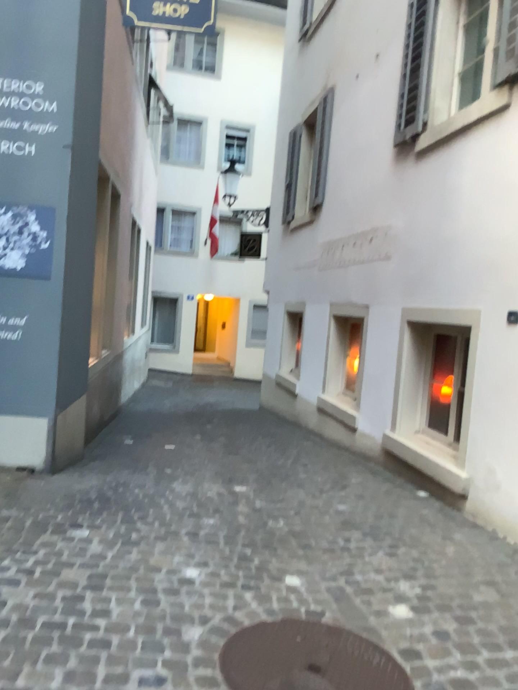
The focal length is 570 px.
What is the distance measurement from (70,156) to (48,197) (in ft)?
1.07

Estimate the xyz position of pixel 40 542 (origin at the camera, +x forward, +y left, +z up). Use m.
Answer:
(2.78, 1.06, -0.99)

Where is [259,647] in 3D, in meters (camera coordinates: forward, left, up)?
(2.15, 0.00, -1.17)

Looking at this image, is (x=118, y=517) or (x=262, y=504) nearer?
(x=118, y=517)

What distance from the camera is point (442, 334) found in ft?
15.8

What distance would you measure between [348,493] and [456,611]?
5.70 ft

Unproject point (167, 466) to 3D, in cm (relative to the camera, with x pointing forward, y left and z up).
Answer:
(454, 72, -102)

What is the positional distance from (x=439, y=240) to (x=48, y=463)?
3461 millimetres

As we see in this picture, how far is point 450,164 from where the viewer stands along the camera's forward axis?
180 inches

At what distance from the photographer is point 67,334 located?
414 centimetres

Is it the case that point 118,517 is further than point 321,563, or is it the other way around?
point 118,517

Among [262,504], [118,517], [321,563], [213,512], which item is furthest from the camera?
[262,504]

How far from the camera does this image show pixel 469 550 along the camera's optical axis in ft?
10.6

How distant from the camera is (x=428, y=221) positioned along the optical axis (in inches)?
191

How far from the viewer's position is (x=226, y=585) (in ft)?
8.54

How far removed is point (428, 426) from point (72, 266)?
3.23 meters

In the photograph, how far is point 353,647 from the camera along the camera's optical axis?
2.23 metres

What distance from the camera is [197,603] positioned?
2.40 meters

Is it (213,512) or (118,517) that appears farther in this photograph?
(213,512)

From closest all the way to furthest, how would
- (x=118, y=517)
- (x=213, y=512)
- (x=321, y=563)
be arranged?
(x=321, y=563) < (x=118, y=517) < (x=213, y=512)

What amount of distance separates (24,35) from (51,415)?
266cm

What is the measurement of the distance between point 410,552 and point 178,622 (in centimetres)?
149

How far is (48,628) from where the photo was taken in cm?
208
